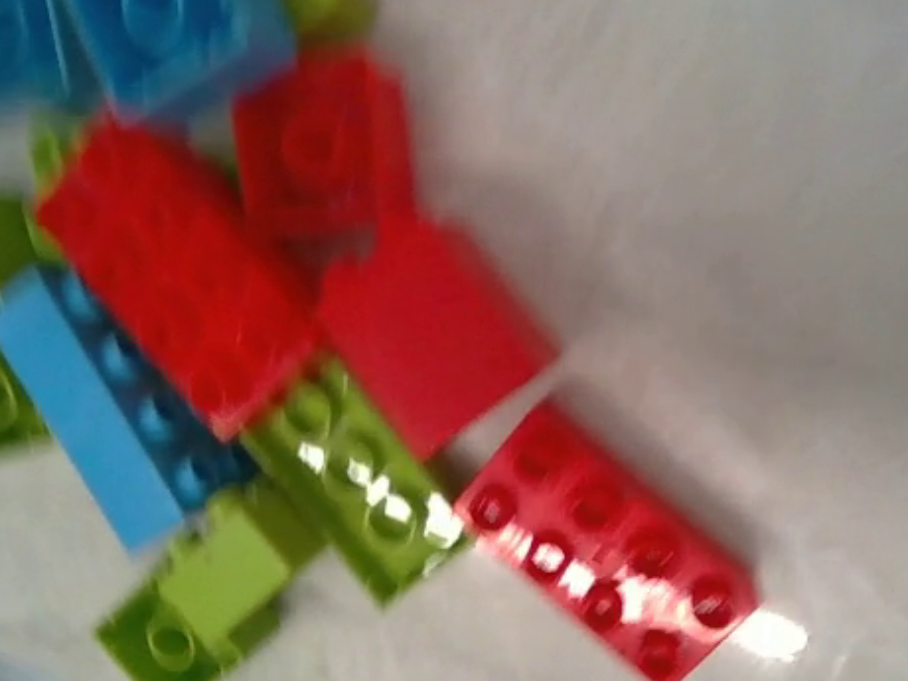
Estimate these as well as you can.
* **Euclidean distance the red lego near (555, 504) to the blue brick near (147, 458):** 9.1 centimetres
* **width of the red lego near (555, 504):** 3.2 centimetres
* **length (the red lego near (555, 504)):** 6.2 centimetres
